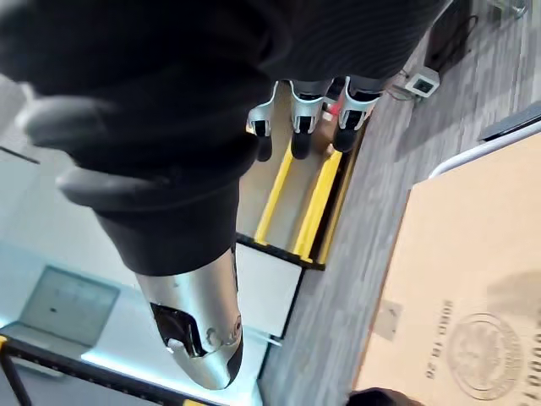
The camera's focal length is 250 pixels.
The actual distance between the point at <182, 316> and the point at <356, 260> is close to 153 centimetres.
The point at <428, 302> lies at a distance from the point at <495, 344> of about 8 centimetres.
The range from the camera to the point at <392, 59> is 7 centimetres.
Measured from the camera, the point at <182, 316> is 8 centimetres away.
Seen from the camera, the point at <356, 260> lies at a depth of 148 centimetres.
